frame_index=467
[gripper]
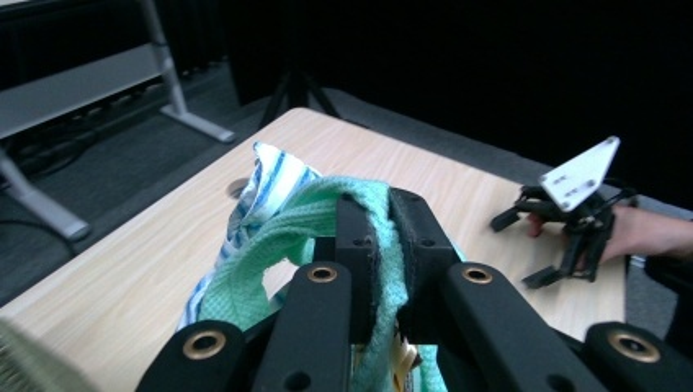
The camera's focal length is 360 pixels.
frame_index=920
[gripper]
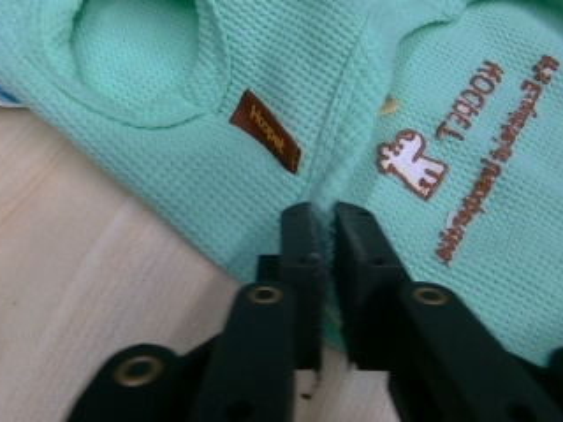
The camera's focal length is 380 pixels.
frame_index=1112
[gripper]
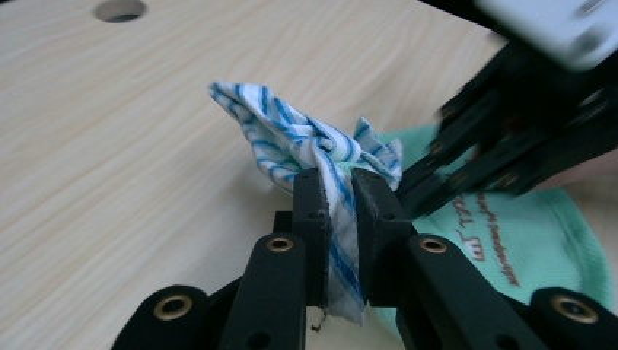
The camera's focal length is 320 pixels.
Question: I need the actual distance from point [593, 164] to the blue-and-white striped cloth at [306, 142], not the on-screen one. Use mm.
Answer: 154 mm

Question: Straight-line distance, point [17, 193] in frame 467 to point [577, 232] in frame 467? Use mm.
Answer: 1816 mm

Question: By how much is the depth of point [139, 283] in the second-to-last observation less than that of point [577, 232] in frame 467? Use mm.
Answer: 292 mm

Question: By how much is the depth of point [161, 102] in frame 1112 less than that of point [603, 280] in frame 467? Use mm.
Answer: 195 mm

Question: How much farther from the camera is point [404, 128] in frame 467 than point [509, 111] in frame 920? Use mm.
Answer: 1639 mm

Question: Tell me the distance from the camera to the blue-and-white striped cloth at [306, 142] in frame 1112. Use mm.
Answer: 126 mm

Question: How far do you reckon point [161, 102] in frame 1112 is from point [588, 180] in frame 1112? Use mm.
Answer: 345 mm

